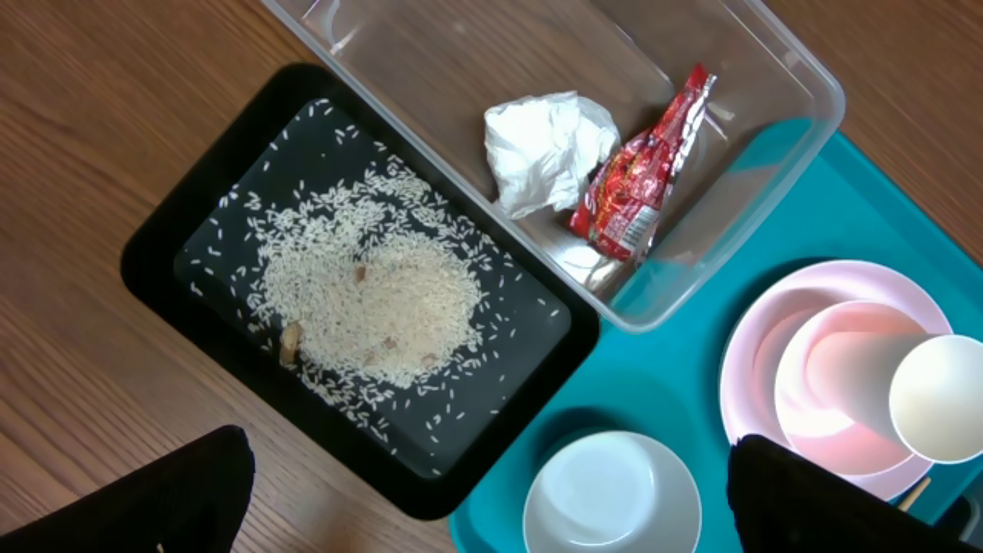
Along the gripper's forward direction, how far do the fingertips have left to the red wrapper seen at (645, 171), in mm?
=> 265mm.
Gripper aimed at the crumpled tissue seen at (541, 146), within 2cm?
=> No.
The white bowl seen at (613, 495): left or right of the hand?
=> Right.
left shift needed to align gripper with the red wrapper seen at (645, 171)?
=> No.
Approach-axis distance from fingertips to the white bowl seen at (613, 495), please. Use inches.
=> 7.5in.
